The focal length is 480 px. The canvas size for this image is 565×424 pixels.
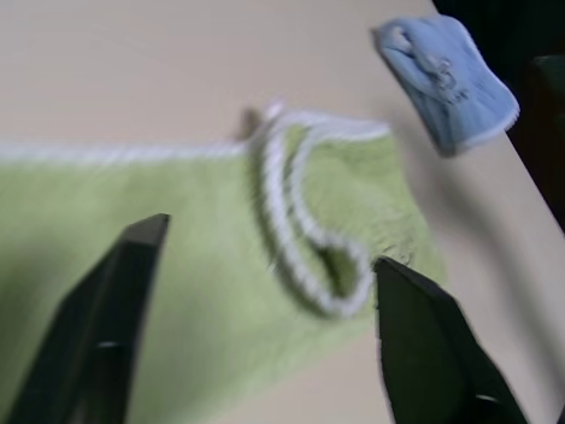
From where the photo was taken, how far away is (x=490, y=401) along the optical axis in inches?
3.21

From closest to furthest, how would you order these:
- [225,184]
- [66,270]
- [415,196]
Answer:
[66,270], [225,184], [415,196]

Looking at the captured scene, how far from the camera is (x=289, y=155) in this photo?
0.267 m

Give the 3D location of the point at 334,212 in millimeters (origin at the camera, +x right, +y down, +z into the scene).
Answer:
(29, 1, 279)

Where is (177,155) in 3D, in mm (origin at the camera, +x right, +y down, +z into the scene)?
(-49, -26, 221)

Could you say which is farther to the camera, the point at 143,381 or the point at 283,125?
the point at 283,125

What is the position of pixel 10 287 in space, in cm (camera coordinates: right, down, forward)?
(-9.2, 2.5, 15.3)

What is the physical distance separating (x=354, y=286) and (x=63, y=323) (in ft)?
0.660

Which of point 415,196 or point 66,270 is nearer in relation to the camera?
point 66,270

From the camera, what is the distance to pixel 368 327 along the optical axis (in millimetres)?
270

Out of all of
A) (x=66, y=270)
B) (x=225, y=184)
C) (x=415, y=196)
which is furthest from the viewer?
(x=415, y=196)

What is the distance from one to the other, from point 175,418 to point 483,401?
0.127 meters

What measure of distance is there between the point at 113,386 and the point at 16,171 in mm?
123

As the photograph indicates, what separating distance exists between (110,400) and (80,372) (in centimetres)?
1.6

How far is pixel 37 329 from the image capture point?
0.153 metres

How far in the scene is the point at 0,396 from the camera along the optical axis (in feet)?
0.454

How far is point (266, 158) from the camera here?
250 mm

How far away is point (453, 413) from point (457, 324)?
0.019 meters

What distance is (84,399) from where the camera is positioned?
0.065 metres

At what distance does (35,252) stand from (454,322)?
0.139m

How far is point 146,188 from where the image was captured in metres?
0.204

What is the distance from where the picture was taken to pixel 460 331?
9.6 cm
